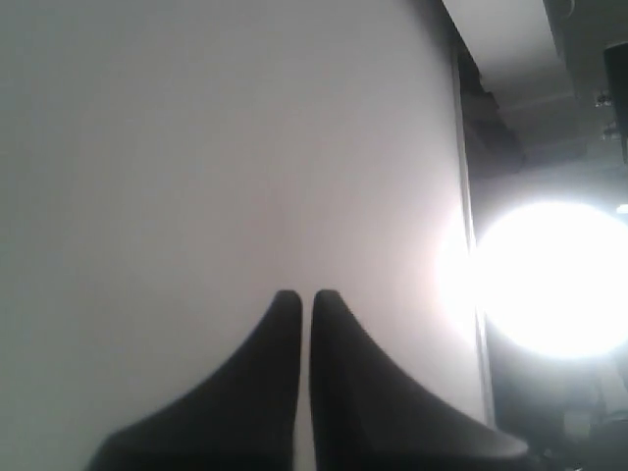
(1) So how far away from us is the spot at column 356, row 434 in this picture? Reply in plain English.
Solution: 6 centimetres from the camera.
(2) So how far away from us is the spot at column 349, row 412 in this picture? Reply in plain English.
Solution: Maybe 7 centimetres.
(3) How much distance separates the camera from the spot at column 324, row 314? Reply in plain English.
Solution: Looks like 10 centimetres.
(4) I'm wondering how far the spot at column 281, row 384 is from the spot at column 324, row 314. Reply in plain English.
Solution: I'd say 3 centimetres.
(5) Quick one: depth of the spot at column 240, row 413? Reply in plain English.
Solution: The depth is 6 centimetres.
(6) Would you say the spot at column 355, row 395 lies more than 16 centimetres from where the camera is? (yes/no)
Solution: No
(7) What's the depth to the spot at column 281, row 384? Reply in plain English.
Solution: The camera is 7 centimetres from the spot at column 281, row 384.
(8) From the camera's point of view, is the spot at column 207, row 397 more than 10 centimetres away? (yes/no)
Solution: No
